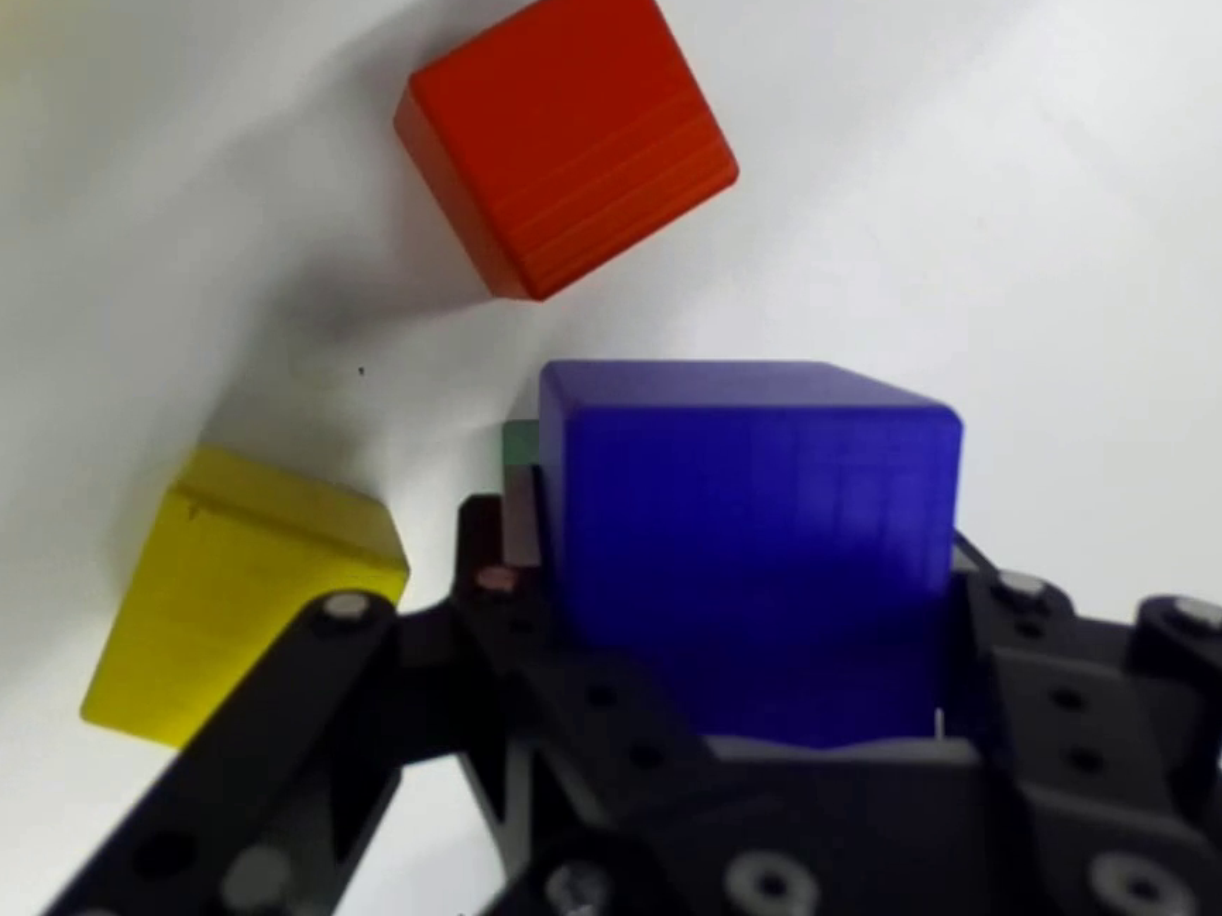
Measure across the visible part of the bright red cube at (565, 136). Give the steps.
Actual size ≈ 4.9 cm
Edge pixels: (499, 22), (630, 247)
Size in the image = √((630 − 499)² + (247 − 22)²) = 260 px
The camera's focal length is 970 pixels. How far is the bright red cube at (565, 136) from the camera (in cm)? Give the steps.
Depth = focal length × actual size ÷ size in the image = 970 × 4.9 ÷ 260 = 18.3 cm
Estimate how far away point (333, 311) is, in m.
0.229
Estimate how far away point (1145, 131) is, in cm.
26.3
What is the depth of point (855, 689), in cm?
12.7
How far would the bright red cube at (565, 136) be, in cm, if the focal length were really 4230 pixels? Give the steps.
Depth = focal length × actual size ÷ size in the image = 4230 × 4.9 ÷ 260 = 79.7 cm
